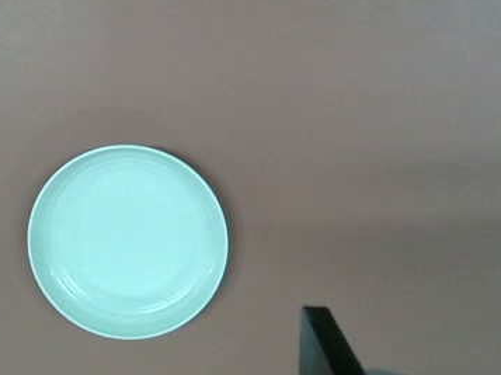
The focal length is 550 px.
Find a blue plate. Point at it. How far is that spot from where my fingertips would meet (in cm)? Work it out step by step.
Where the fingertips would meet: pixel (145, 318), depth ~ 16.4 cm
Blue plate: pixel (127, 224), depth ~ 55.5 cm
Ahead = object depth - fingertip depth = 55.5 - 16.4 = 39.1 cm
Right of the fingertips ~ -4.5 cm
Down from the fingertips ~ 4.6 cm
Distance = sqrt(ahead**2 + right**2 + down**2) = sqrt(39.1**2 + (-4.5)**2 + 4.6**2) = 39.6 cm
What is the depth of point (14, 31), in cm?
54.4
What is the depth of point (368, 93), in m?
0.533
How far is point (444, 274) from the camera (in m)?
0.547
